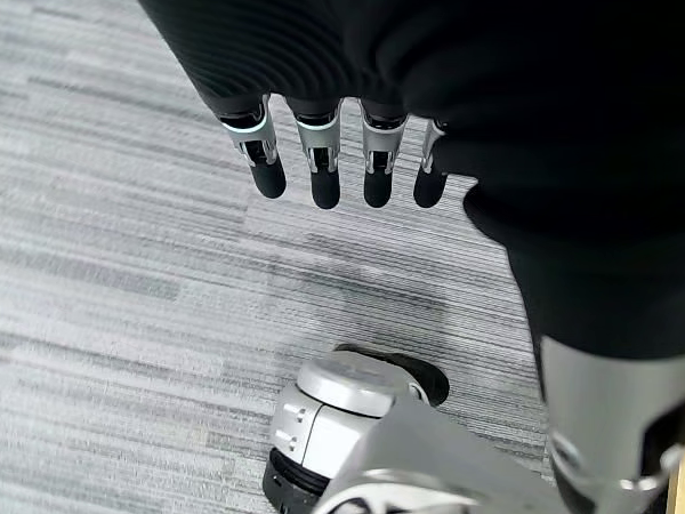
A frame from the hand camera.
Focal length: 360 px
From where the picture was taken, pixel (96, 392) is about 0.52 metres away.
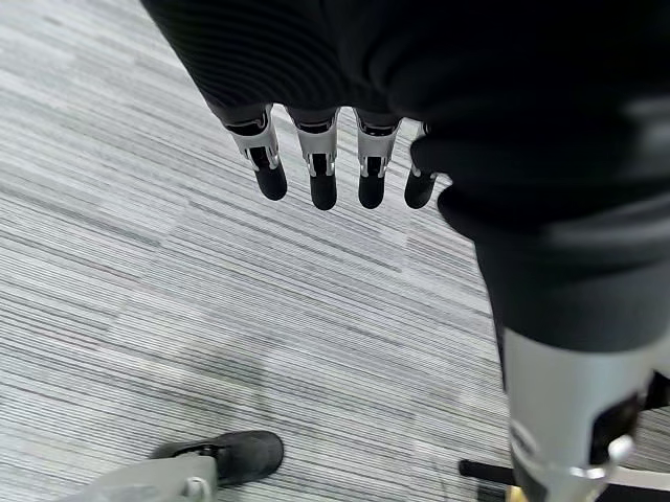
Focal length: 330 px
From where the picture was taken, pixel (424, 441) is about 0.58 metres away.
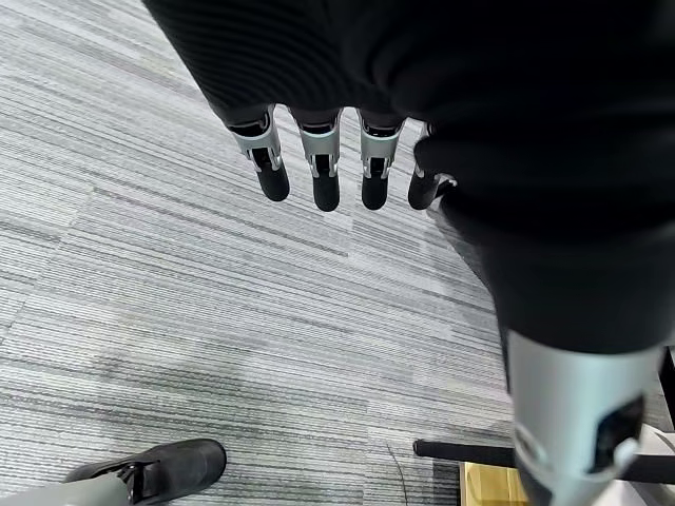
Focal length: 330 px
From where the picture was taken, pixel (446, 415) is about 0.65 metres away.
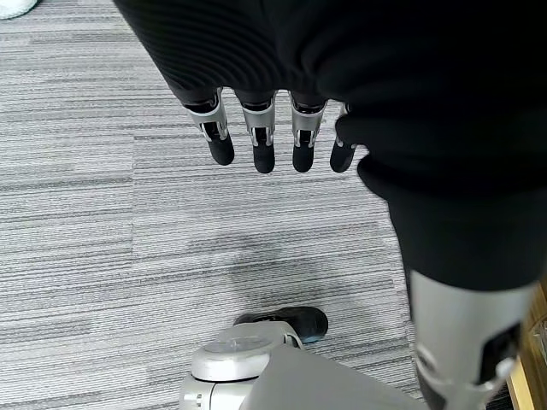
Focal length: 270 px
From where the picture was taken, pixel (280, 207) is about 0.59 metres away.
